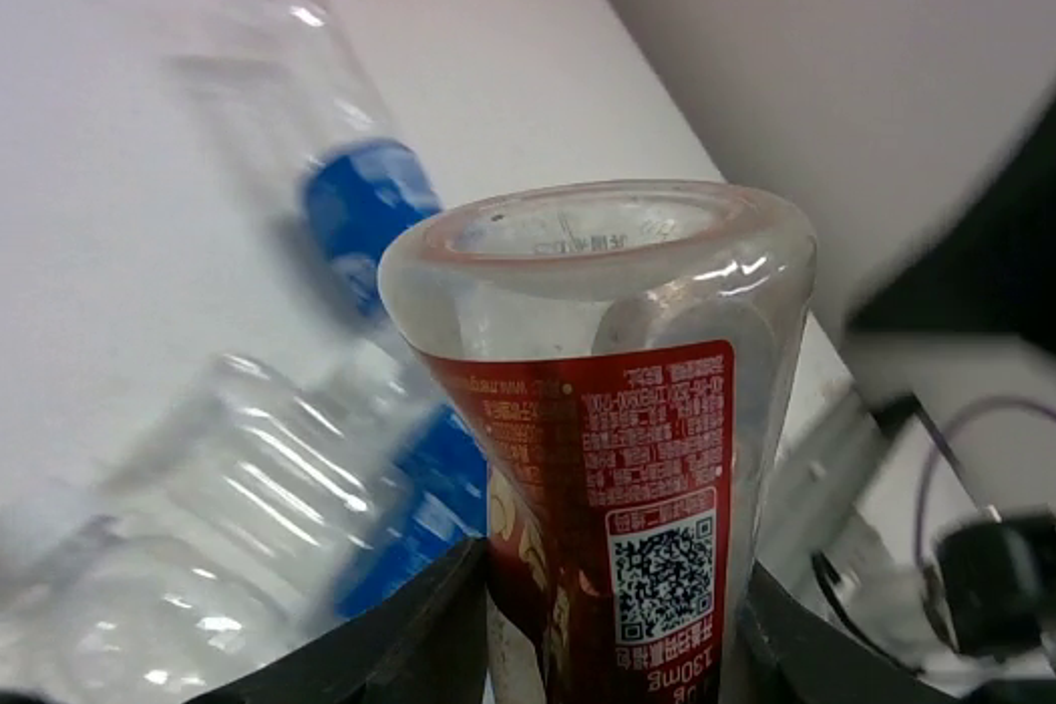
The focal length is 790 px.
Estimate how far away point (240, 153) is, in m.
0.395
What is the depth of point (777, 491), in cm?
60.7
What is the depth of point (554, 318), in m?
0.075
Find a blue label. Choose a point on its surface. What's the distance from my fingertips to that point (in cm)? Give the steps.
Where the fingertips would meet: pixel (597, 558), depth: about 14.9 cm
Blue label: pixel (371, 190), depth: about 36.9 cm
Ahead = object depth - fingertip depth = 36.9 - 14.9 = 22.0 cm
Right of the fingertips: about -11.6 cm
Down from the fingertips: about -14.9 cm
Distance = sqrt(ahead^2 + right^2 + down^2) = sqrt(22.0^2 + (-11.6)^2 + (-14.9)^2) = 29.0 cm
